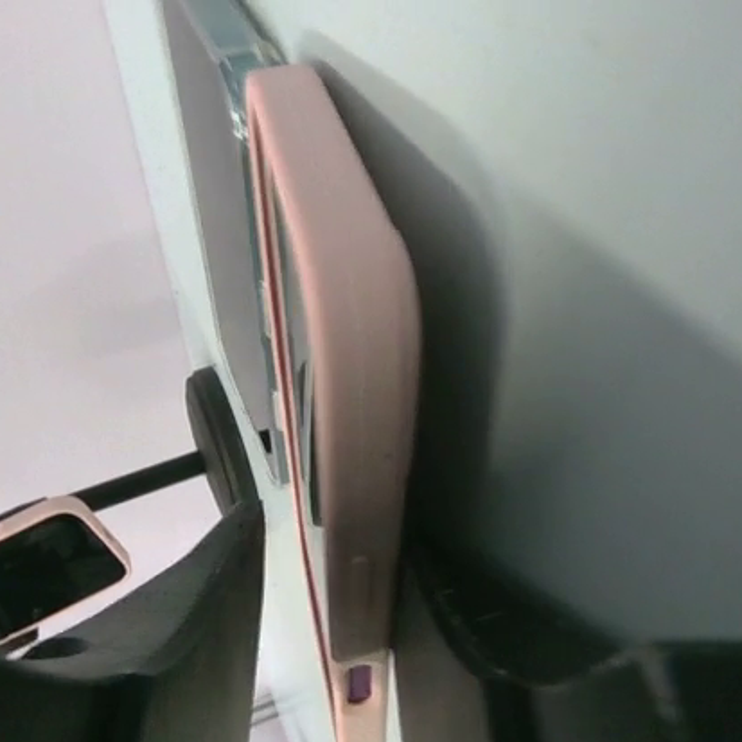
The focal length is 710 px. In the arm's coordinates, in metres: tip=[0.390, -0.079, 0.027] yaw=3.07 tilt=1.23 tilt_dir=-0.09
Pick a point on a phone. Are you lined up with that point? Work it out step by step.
Phone: pixel (340, 297)
Spot straight below the gripper: (384, 497)
Error right in the image ≈ 0.020 m (as if seen from straight overhead; perspective puts the point's pixel left of the landing spot)
Error up in the image ≈ 0.074 m
Image right, in the arm's axes = (cos(yaw), sin(yaw)) = (cos(3.07), sin(3.07)) = (-0.997, 0.072)
Image up, in the arm's axes = (-sin(yaw), cos(yaw)) = (-0.072, -0.997)
Move = error right × image right + error up × image up = 0.020 × (-0.997, 0.072) + 0.074 × (-0.072, -0.997) = (-0.025, -0.072) m
Target = tip + move = (0.390, -0.079) + (-0.025, -0.072) = (0.365, -0.151) m
Distance to move = √((-0.025)² + (-0.072)²) = 0.076 m
Lined up (within 0.02 m)? 0.076 ≥ 0.02, so no
